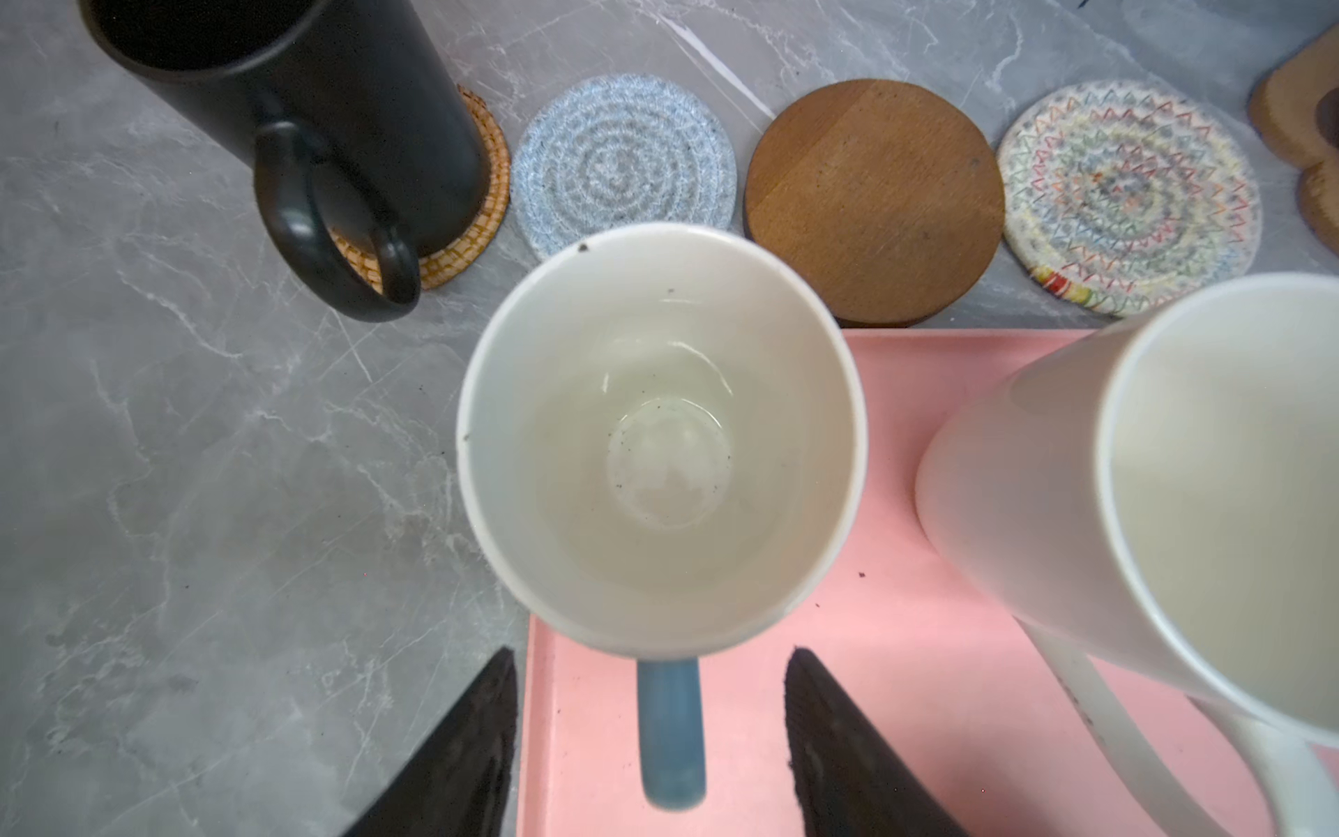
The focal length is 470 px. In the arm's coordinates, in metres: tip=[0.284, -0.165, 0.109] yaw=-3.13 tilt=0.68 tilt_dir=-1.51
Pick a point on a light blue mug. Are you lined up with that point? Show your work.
Light blue mug: pixel (663, 434)
Spot straight below the gripper: (649, 679)
Offset right in the picture ≈ 0.003 m
Offset up in the picture ≈ 0.062 m
Picture right, in the arm's axes = (cos(yaw), sin(yaw)) = (cos(-3.13), sin(-3.13)) = (-1.000, -0.012)
Picture up, in the arm's axes = (-sin(yaw), cos(yaw)) = (0.012, -1.000)
Move = offset right × picture right + offset up × picture up = 0.003 × (-1.000, -0.012) + 0.062 × (0.012, -1.000) = (-0.002, -0.062) m
New position = tip + move = (0.284, -0.165) + (-0.002, -0.062) = (0.282, -0.227) m
Length of the move = √((-0.002)² + (-0.062)²) = 0.062 m
Lined up (within 0.02 m)? 0.062 ≥ 0.02, so no
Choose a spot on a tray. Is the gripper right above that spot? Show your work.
Tray: pixel (905, 689)
Spot straight below the gripper: (649, 679)
Offset right in the picture ≈ 0.094 m
Offset up in the picture ≈ -0.029 m
Picture right, in the arm's axes = (cos(yaw), sin(yaw)) = (cos(-3.13), sin(-3.13)) = (-1.000, -0.012)
Picture up, in the arm's axes = (-sin(yaw), cos(yaw)) = (0.012, -1.000)
Move = offset right × picture right + offset up × picture up = 0.094 × (-1.000, -0.012) + (-0.029) × (0.012, -1.000) = (-0.094, 0.028) m
New position = tip + move = (0.284, -0.165) + (-0.094, 0.028) = (0.190, -0.137) m
Length of the move = √((-0.094)² + 0.028²) = 0.098 m
Lined up (within 0.02 m)? 0.098 ≥ 0.02, so no
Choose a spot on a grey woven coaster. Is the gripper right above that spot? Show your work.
Grey woven coaster: pixel (623, 162)
Spot straight below the gripper: (649, 679)
Offset right in the picture ≈ -0.015 m
Offset up in the picture ≈ 0.181 m
Picture right, in the arm's axes = (cos(yaw), sin(yaw)) = (cos(-3.13), sin(-3.13)) = (-1.000, -0.012)
Picture up, in the arm's axes = (-sin(yaw), cos(yaw)) = (0.012, -1.000)
Move = offset right × picture right + offset up × picture up = -0.015 × (-1.000, -0.012) + 0.181 × (0.012, -1.000) = (0.017, -0.181) m
New position = tip + move = (0.284, -0.165) + (0.017, -0.181) = (0.301, -0.346) m
Length of the move = √(0.017² + (-0.181)²) = 0.182 m
Lined up (within 0.02 m)? 0.182 ≥ 0.02, so no
